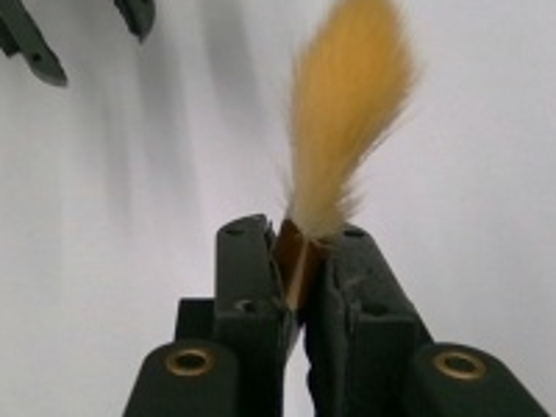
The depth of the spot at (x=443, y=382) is 6.7 cm.
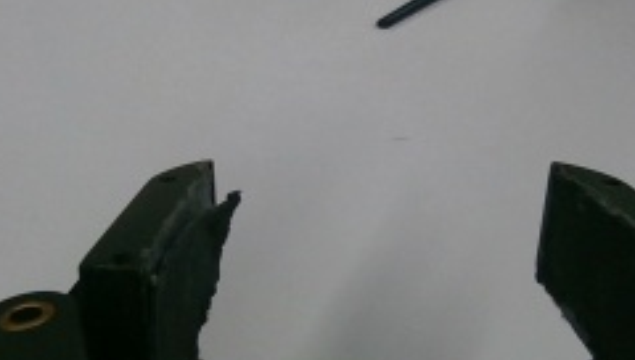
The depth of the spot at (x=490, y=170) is 22.0 cm.
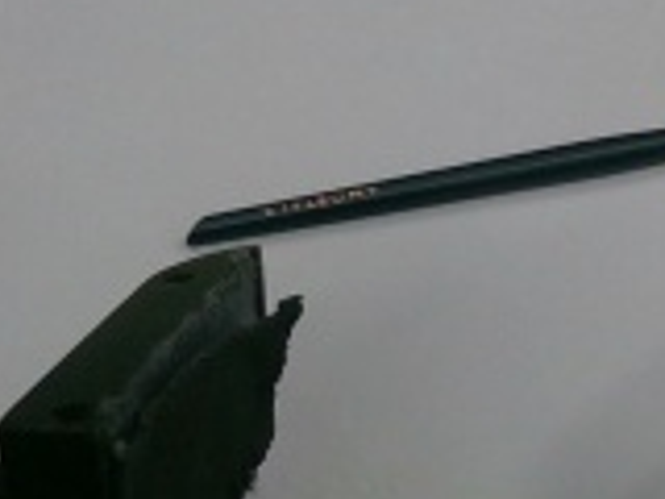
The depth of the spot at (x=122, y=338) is 8.3 cm.
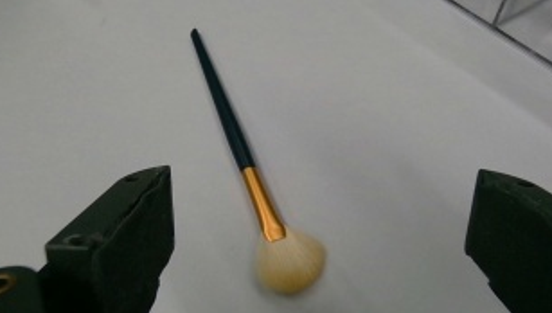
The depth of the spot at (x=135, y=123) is 20.3 cm.
